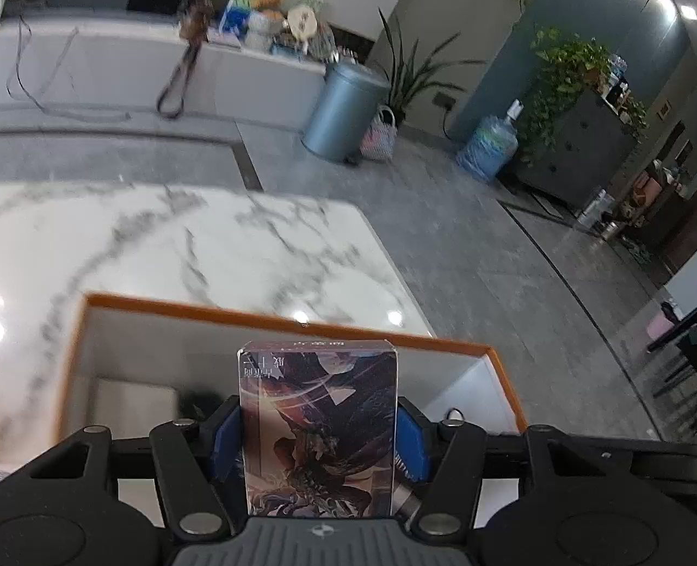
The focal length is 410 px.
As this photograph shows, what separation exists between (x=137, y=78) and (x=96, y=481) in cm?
163.5

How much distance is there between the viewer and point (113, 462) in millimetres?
76

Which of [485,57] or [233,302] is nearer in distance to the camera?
[233,302]

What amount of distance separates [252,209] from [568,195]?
3.16 meters

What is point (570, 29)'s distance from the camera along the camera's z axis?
197.7cm

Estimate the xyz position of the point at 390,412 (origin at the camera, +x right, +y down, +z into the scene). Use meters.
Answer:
(0.014, 0.043, 0.130)

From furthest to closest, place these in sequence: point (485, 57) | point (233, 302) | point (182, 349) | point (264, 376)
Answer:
1. point (485, 57)
2. point (233, 302)
3. point (182, 349)
4. point (264, 376)

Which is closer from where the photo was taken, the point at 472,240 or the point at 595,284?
the point at 472,240

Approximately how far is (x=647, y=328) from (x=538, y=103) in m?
1.72

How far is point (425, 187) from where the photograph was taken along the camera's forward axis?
1.93 meters

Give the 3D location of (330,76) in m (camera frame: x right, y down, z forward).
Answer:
(-0.064, -0.854, 1.520)

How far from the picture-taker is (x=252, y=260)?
0.44 metres

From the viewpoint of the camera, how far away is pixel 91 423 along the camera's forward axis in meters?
0.21

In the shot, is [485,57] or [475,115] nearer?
[485,57]

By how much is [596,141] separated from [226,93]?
2.59 metres

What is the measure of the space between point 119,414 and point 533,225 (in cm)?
257.3

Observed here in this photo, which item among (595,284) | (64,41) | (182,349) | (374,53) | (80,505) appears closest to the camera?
(80,505)

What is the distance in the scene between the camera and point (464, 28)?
1.87 meters

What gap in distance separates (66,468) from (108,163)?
1.29m

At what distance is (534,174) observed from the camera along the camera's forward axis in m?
2.58

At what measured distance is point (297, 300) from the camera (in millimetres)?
425

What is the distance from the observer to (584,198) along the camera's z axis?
304.6 centimetres

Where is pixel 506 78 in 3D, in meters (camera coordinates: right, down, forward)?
(1.012, -1.301, 2.192)
